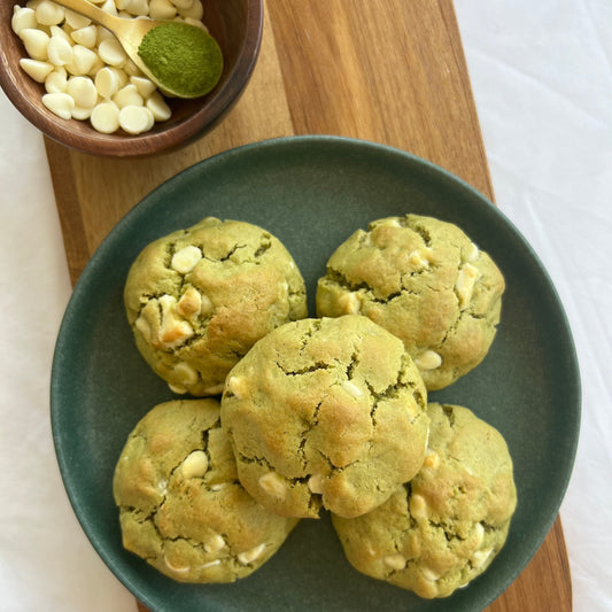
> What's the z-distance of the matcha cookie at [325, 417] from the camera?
It's 32.3 cm away.
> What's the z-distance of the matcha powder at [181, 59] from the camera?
It's 36.6 cm away.
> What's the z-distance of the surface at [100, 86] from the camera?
It's 37.0 cm away.
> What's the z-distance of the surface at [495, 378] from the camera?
It's 39.7 cm away.
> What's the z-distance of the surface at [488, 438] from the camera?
It's 36.9 cm away.
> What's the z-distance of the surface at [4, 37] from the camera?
It's 36.0 cm away.
